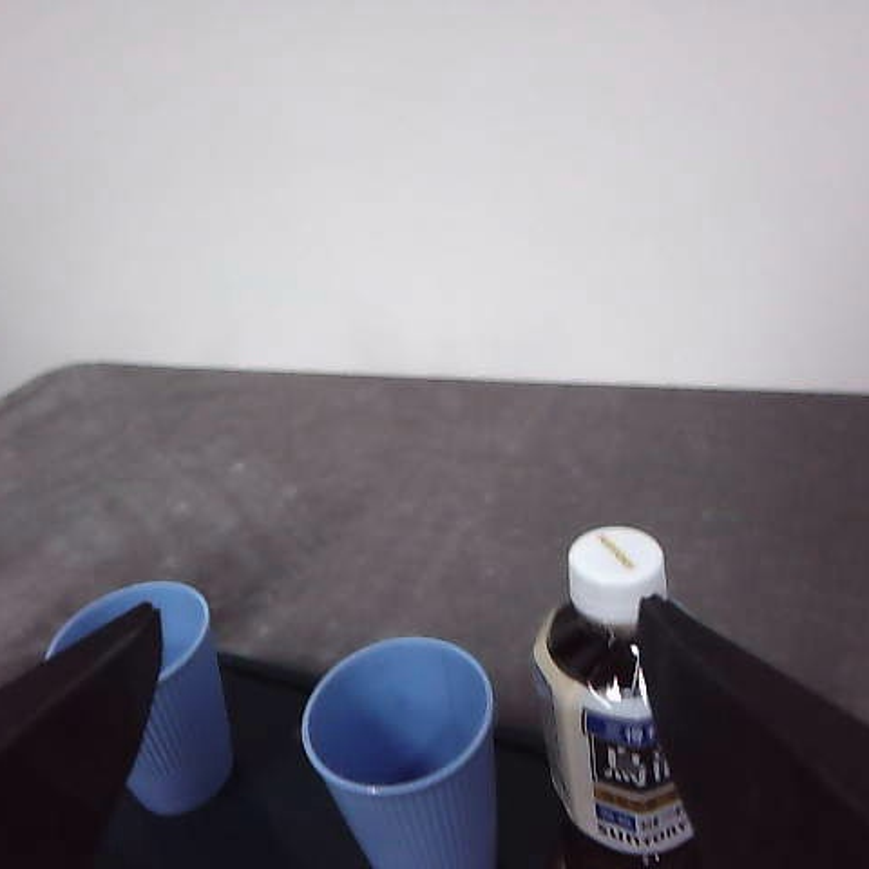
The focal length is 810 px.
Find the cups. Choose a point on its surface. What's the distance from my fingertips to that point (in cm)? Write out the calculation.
Where the fingertips would meet: at (404, 627), depth ≈ 12.3 cm
Cups: at (404, 750), depth ≈ 40.4 cm
Forward = object depth − fingertip depth = 40.4 − 12.3 = 28.1 cm
Right of the fingertips ≈ 0.2 cm
Down from the fingertips ≈ 12.8 cm
Distance = √(forward² + right² + down²) = √(28.1² + 0.2² + 12.8²) = 30.9 cm
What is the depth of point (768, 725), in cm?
8.5
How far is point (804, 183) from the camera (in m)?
0.629
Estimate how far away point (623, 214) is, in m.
0.696
